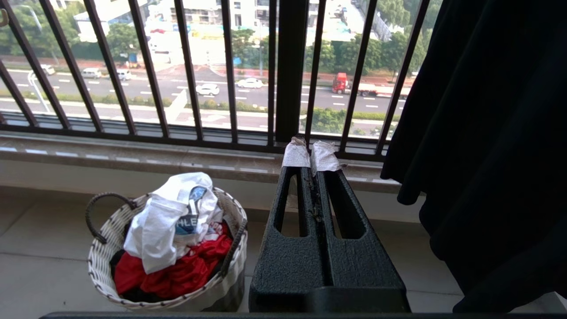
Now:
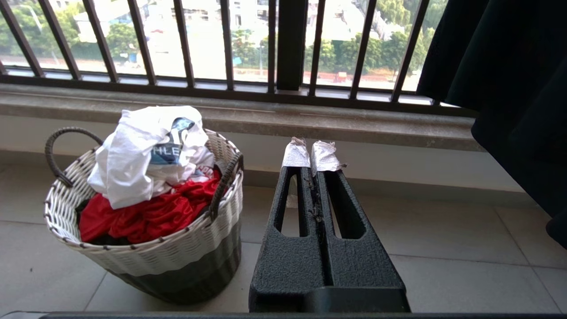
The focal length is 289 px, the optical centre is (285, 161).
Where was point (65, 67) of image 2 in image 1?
[88, 116]
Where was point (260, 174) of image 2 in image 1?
[261, 213]
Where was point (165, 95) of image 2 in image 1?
[176, 144]
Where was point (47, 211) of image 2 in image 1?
[90, 269]
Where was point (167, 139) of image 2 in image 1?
[187, 211]
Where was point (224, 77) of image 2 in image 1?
[229, 126]
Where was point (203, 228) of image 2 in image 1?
[216, 285]
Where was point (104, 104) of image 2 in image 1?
[124, 153]
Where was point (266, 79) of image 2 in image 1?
[266, 127]
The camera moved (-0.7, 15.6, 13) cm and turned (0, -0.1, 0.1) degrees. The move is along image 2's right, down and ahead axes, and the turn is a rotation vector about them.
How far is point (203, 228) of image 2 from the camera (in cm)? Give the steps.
Same point in image 1: (216, 285)
Lens distortion: small
Without the rotation = (216, 285) rotated by (0, 0.1, -0.1) degrees = (217, 285)
Parallax in y = 285 - 228 = 57 px
Pixels from centre = 285 - 161 = 124 px
Depth = (focal length * move down - pixels from centre * move ahead) / parallax = (289 * 15.6 - 124 * 13) / 57 = (4508.4 - 1612) / 57 = 2896.4 / 57 = 50.8 cm
